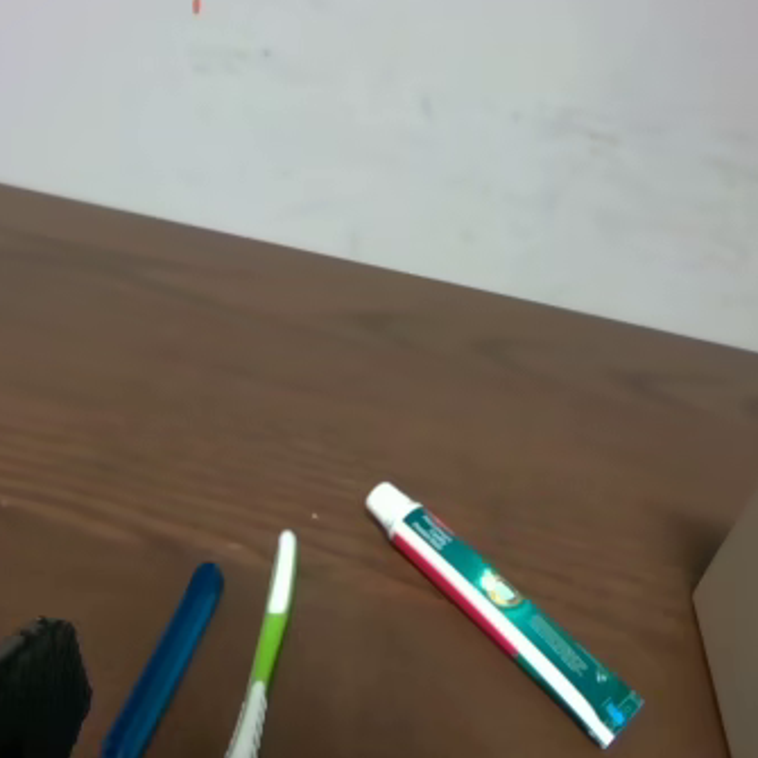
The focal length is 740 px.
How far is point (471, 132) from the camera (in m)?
0.549
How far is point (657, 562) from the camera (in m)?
0.374
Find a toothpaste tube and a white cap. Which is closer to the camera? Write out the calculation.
Toothpaste tube: at (587, 688), depth ≈ 28.6 cm
White cap: at (392, 505), depth ≈ 34.0 cm
Comparison: 28.6 < 34.0
Answer: toothpaste tube
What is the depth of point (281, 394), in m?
0.429
